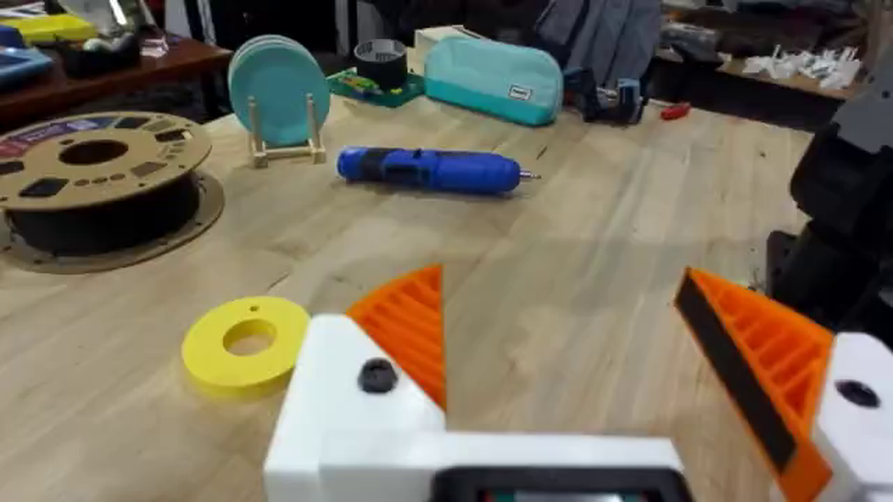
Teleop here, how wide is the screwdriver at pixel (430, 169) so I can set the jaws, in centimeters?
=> Roughly 4.4 centimeters
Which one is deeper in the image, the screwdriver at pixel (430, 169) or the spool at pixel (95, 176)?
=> The screwdriver
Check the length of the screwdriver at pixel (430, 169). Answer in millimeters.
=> Roughly 208 millimeters
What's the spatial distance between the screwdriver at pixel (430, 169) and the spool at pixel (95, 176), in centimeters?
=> Roughly 30.9 centimeters
